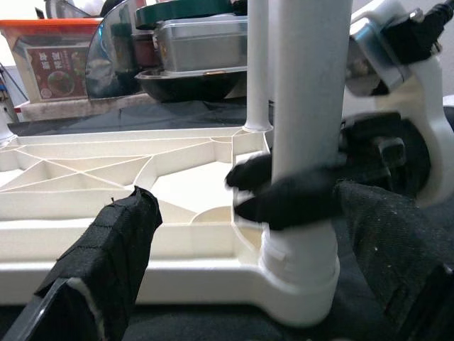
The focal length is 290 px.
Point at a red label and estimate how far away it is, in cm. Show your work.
Pixel: (59, 67)
Edges: (57, 48), (58, 98)
Apparent size = √((58 − 57)² + (98 − 48)²) = 50 px
Actual size ≈ 16.3 cm
Distance from the camera = focal length × actual size / apparent size = 290 × 16.3 / 50 = 94.5 cm
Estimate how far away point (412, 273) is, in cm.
6.6
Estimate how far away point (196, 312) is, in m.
0.179
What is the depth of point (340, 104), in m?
0.132
